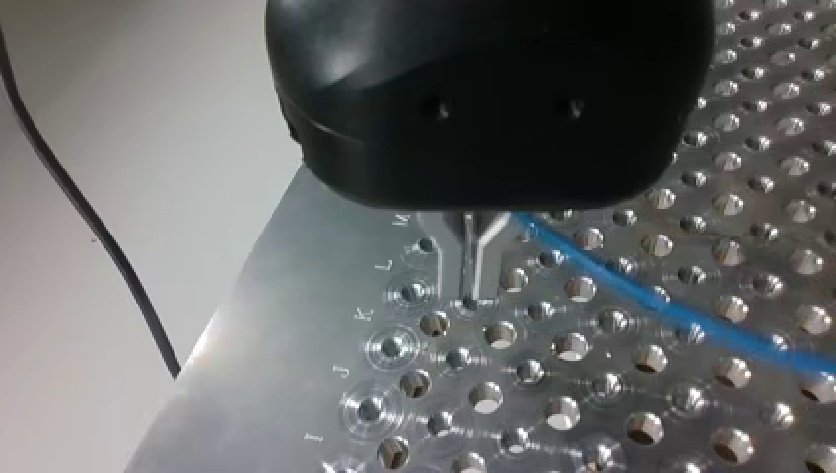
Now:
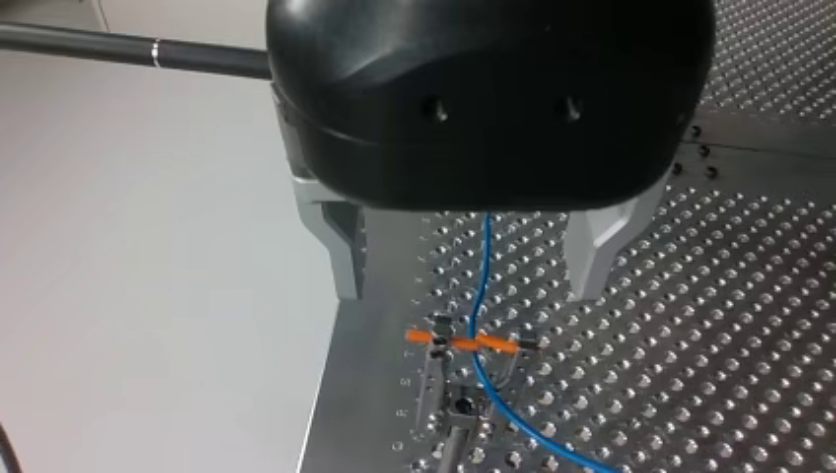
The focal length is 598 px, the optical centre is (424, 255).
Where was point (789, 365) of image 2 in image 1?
out of view
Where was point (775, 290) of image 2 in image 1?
out of view
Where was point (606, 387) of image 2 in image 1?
[766, 12]
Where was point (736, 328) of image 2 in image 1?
out of view
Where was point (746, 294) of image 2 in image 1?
out of view
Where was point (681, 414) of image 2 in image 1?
out of view
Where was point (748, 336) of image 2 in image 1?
out of view
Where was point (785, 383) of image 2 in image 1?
out of view
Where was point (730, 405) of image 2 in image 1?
out of view
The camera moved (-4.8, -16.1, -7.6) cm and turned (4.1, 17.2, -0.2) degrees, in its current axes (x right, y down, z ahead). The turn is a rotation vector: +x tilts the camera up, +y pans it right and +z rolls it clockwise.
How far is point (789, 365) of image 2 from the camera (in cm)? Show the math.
Match in image 1: out of view, so can't triangulate
Estimated depth: about 38.3 cm
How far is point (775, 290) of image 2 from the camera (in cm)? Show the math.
Match in image 1: out of view, so can't triangulate
Estimated depth: about 43.0 cm
